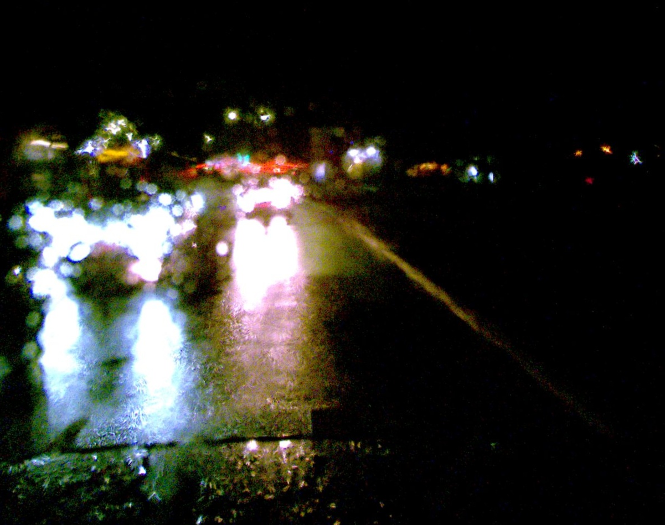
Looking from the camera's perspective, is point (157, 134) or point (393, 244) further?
point (157, 134)

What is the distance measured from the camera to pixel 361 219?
1621 cm

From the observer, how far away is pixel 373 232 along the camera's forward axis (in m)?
13.0

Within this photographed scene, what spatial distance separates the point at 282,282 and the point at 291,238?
18.1 ft

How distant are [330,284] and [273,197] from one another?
1294 cm

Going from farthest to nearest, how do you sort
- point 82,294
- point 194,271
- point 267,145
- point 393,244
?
1. point 267,145
2. point 393,244
3. point 194,271
4. point 82,294

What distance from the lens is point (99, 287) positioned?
8.01 meters

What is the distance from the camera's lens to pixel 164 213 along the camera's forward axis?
9.16 m

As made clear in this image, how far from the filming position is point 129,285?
8182 millimetres

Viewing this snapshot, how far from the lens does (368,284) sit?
26.1 ft

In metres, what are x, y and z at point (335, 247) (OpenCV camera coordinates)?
(0.07, -0.35, 11.61)

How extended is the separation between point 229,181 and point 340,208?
5746 cm

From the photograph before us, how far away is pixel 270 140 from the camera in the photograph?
226 feet

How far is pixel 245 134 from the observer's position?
247 feet

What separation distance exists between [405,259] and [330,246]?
3147 millimetres

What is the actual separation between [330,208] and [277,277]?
13376mm

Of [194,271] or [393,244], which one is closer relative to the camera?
[194,271]

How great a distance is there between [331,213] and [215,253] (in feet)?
30.0

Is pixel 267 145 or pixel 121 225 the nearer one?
pixel 121 225

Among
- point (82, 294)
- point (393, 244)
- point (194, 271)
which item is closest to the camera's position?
point (82, 294)

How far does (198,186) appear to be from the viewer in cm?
3347

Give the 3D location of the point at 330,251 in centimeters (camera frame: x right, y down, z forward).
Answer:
(-6, -25, 1119)

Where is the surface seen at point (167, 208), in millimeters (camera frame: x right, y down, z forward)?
(-3311, -1077, 9911)
